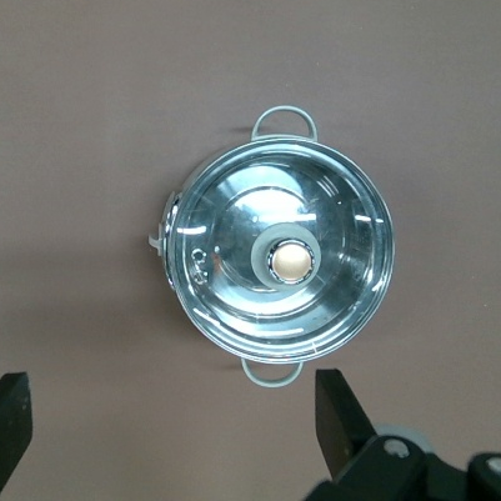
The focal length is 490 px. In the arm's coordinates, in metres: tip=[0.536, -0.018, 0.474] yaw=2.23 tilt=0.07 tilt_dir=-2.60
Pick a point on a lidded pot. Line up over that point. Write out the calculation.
Lidded pot: pixel (280, 261)
Where the gripper would land: (190, 242)
Offset right in the picture ≈ 0.088 m
Offset up in the picture ≈ -0.010 m
Picture right, in the arm's axes = (cos(yaw), sin(yaw)) = (cos(2.23), sin(2.23)) = (-0.612, 0.790)
Picture up, in the arm's axes = (-sin(yaw), cos(yaw)) = (-0.790, -0.612)
Move = offset right × picture right + offset up × picture up = 0.088 × (-0.612, 0.790) + (-0.010) × (-0.790, -0.612) = (-0.046, 0.076) m
Goal = tip + move = (0.536, -0.018) + (-0.046, 0.076) = (0.490, 0.058) m
Length of the move = √((-0.046)² + 0.076²) = 0.089 m
Lined up already (within 0.02 m)? 0.089 ≥ 0.02, so no
